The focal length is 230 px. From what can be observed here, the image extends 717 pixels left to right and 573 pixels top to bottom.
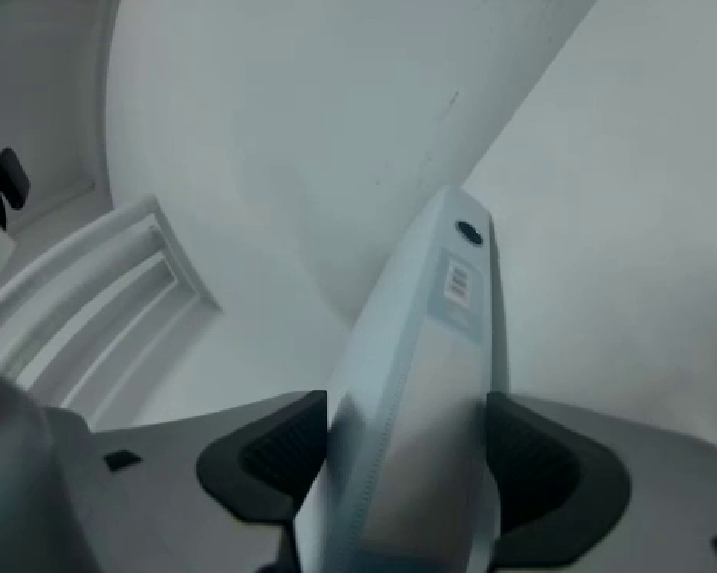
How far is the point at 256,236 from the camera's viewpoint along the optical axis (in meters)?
0.842

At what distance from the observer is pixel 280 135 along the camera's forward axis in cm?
59.7

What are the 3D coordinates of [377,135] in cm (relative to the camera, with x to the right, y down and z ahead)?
(4.0, -38.3, 53.4)

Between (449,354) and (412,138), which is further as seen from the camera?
(412,138)

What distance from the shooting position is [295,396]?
8.4 cm

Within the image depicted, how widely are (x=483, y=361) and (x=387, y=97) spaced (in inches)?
24.30

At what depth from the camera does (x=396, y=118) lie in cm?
49.6

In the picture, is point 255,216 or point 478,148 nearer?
point 478,148

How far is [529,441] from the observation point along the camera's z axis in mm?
49

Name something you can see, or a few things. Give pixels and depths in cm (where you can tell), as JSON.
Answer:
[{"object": "white slatted panel", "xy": [83, 306]}, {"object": "case", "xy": [418, 413], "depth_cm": 7.8}]

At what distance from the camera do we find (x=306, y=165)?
631mm

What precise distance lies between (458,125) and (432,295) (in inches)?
22.40

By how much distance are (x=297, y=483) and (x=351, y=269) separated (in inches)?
29.93

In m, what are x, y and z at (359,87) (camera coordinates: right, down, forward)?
(-0.014, -0.483, 0.471)

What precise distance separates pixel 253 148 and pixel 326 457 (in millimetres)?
798

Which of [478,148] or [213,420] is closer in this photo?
[213,420]

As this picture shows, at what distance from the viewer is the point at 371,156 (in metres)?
0.570

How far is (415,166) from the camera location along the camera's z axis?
21.97 inches
